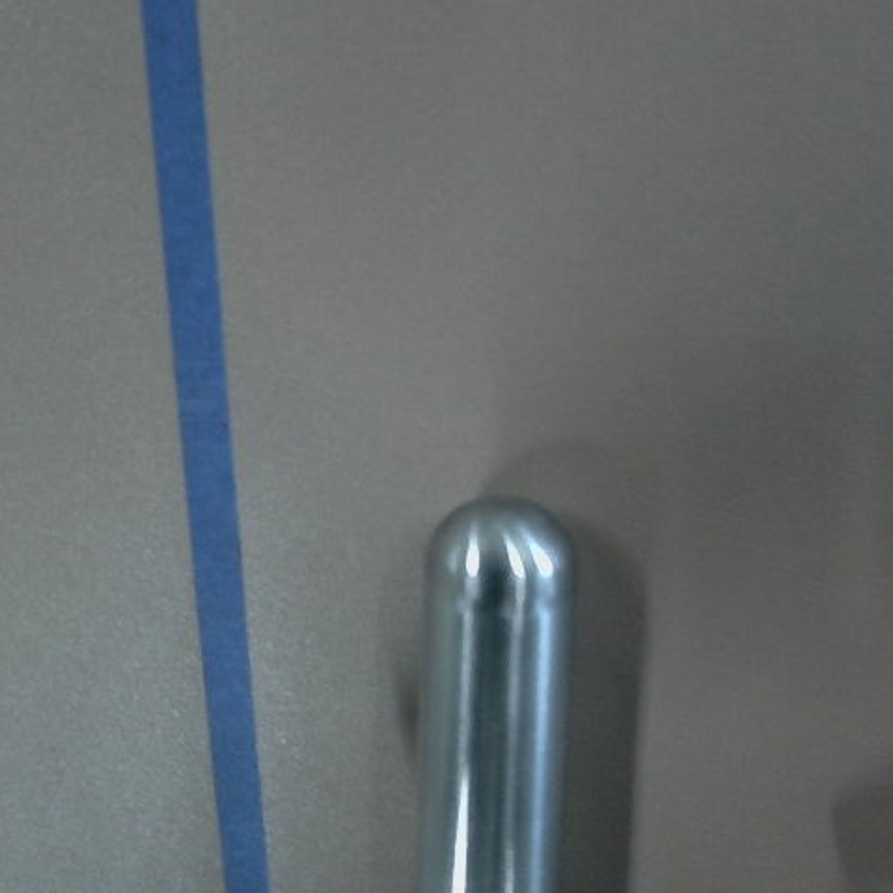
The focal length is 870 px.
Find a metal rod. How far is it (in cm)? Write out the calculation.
Position in the image: (500, 558)
Endpoints: (423, 693), (565, 699)
Apparent span = sqrt((565 - 423)^2 + (699 - 693)^2) = 142 px
Real span: about 2.2 cm
Depth = focal length * real span / apparent span = 870 * 2.2 / 142 = 13.5 cm
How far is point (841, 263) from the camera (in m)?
0.126
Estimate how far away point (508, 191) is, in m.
0.134
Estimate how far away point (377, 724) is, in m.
0.161
